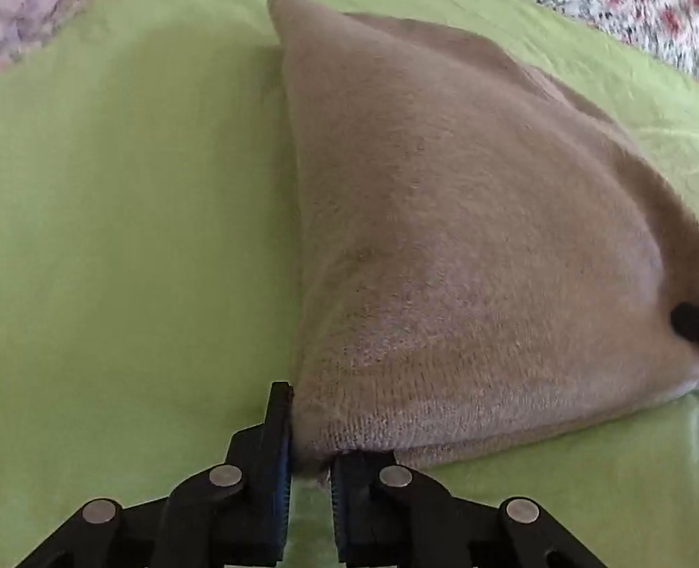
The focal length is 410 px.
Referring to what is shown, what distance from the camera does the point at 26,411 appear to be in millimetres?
105

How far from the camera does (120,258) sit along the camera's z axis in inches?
5.97

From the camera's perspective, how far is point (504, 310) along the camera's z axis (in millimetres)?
120

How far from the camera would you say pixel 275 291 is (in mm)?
154

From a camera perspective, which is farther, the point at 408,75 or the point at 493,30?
the point at 493,30

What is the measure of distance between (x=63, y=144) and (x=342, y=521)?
9.68 inches

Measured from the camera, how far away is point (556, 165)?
0.551 ft

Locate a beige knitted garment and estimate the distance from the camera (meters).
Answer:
(458,243), 0.125 meters

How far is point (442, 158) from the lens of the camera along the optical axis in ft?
0.469

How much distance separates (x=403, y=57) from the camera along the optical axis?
0.594ft

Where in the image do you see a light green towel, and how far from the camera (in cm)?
[49, 256], 14.5 cm

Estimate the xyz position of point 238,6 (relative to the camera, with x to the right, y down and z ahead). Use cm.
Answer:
(-10.7, -28.9, 34.7)

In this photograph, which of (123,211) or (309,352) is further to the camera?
(123,211)

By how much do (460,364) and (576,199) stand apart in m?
0.103

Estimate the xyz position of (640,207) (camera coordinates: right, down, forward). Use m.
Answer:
(0.160, -0.041, 0.183)

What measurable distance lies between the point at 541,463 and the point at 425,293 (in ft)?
0.265

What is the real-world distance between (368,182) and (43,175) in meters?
0.178

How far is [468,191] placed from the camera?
0.138 metres

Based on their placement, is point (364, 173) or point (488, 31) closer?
point (364, 173)
